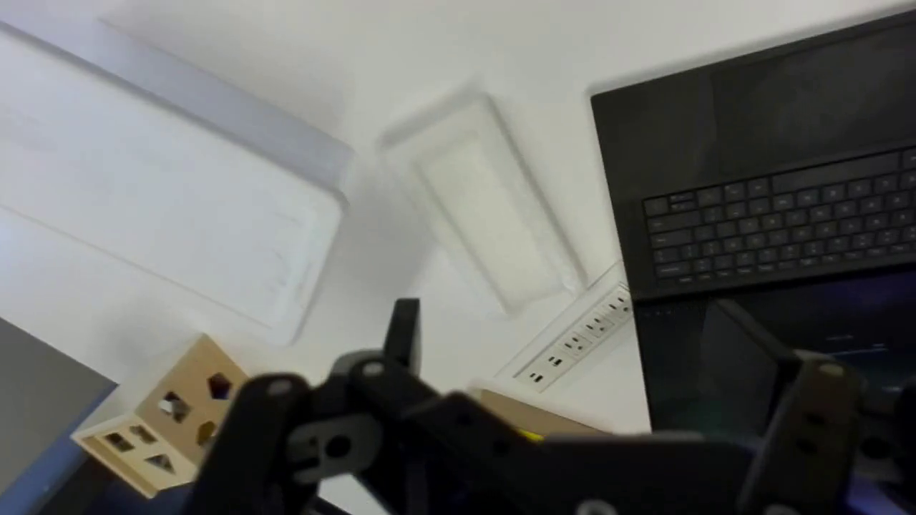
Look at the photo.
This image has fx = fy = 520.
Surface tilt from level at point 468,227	1°
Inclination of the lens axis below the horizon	54°
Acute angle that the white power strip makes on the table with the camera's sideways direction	58°
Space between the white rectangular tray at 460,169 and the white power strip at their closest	3.4 cm
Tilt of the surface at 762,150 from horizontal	2°
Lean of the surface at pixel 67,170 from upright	88°
